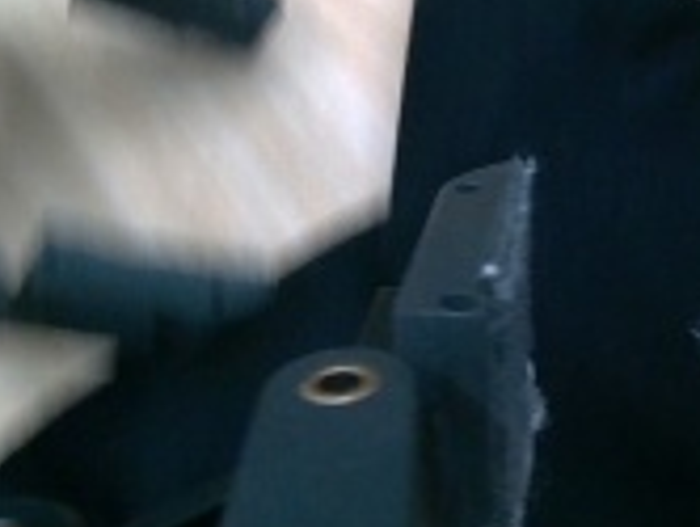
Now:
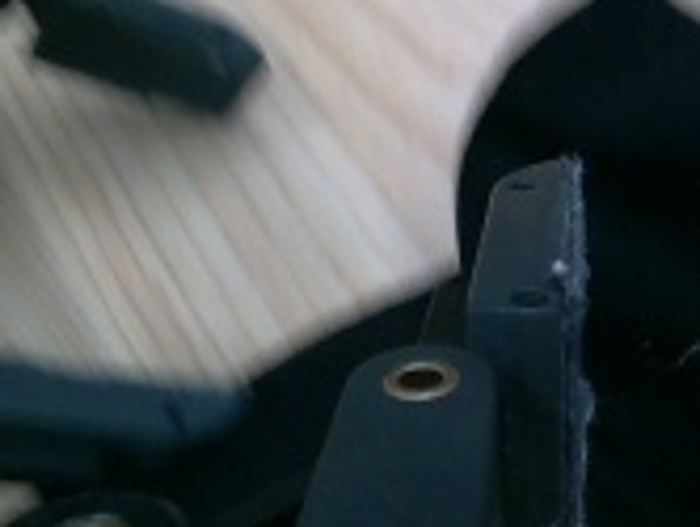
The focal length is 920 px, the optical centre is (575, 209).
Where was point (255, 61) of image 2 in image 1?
[270, 5]
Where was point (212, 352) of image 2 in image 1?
[249, 237]
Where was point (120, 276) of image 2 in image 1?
[162, 186]
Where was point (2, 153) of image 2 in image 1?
[52, 89]
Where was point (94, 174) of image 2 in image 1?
[135, 103]
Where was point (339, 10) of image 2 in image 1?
out of view
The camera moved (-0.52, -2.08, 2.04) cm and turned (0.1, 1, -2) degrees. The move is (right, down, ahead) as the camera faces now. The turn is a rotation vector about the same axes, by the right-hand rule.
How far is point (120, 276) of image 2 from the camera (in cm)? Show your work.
In image 1: (162, 186)
Lens distortion: small
Corrected for the turn = (162, 186) rotated by (-0.1, -1, 2) degrees = (144, 173)
Shift in y = 173 - 276 = -103 px
Pixels from centre = 173 - 209 = -36 px
Depth = (focal length * move down - pixels from centre * move ahead) / shift = (920 * (-2.08) - (-36) * 2.04) / (-103) = (-1913.6 - (-73.44)) / (-103) = -1840.16 / (-103) = 17.9 cm
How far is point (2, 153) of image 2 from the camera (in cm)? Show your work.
In image 1: (52, 89)
Lens distortion: small
Corrected for the turn = (52, 89) rotated by (-0.1, -1, 2) degrees = (35, 71)
Shift in y = 71 - 153 = -82 px
Pixels from centre = 71 - 209 = -138 px
Depth = (focal length * move down - pixels from centre * move ahead) / shift = (920 * (-2.08) - (-138) * 2.04) / (-82) = (-1913.6 - (-281.52)) / (-82) = -1632.08 / (-82) = 19.9 cm
